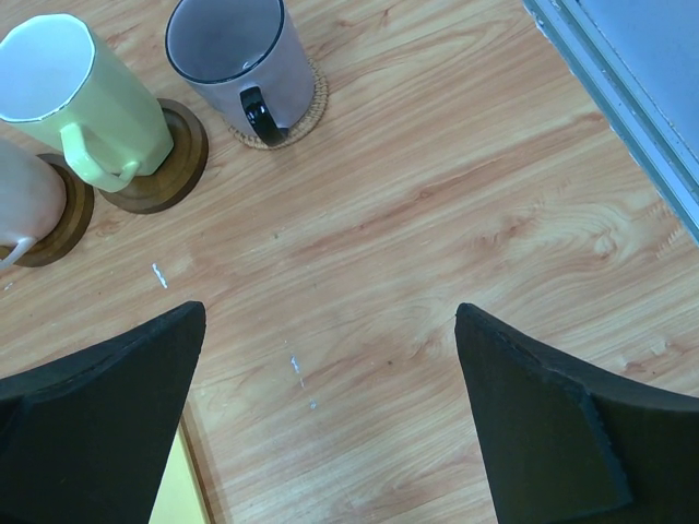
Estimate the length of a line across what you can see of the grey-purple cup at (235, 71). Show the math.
Actual size ≈ 8.3 cm
Edges: (197, 92), (300, 38)
Size in pixels = √((300 - 197)² + (92 - 38)²) = 116 px
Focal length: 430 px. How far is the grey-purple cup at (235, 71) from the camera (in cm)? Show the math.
Distance = focal length · actual size / size in pixels = 430 · 8.3 / 116 = 30.8 cm
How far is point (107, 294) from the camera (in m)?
0.366
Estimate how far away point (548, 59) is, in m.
0.337
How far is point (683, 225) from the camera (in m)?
0.290
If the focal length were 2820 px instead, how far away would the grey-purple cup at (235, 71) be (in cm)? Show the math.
Distance = focal length · actual size / size in pixels = 2820 · 8.3 / 116 = 201.8 cm
